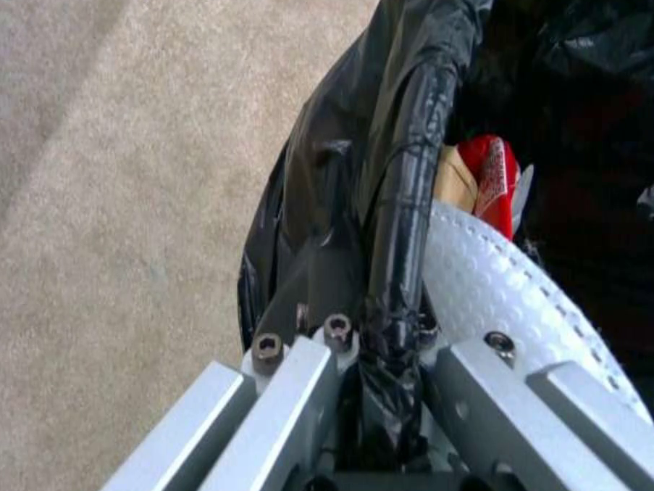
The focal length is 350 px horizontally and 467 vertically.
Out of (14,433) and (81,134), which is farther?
(81,134)

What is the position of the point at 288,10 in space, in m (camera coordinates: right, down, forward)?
(-0.078, -0.357, 0.712)

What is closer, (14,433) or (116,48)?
(14,433)

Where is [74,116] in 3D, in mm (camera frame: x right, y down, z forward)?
(-315, -120, 433)

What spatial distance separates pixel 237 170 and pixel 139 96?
15.2 centimetres

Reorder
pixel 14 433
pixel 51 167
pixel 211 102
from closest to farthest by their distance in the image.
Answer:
pixel 14 433 < pixel 51 167 < pixel 211 102

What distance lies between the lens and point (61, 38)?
1.464 feet

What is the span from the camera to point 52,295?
15.06 inches

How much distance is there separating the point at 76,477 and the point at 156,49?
429 mm

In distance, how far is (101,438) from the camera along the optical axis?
387 mm

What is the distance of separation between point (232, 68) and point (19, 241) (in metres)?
0.356

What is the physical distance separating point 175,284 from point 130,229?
0.075 m

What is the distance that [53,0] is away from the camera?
0.451 meters

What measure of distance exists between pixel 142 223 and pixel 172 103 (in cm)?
15.0

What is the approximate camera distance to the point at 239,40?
62.0 centimetres

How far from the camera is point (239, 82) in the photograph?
1.961ft

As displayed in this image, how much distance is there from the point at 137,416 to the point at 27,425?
10.0cm

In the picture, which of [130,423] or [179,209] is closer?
[130,423]

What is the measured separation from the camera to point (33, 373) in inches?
14.23

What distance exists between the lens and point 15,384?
0.353m

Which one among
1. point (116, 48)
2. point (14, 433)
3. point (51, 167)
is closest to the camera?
point (14, 433)

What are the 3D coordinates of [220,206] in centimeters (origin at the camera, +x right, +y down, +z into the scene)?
(-15.5, -4.3, 51.4)

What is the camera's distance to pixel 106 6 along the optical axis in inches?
19.31
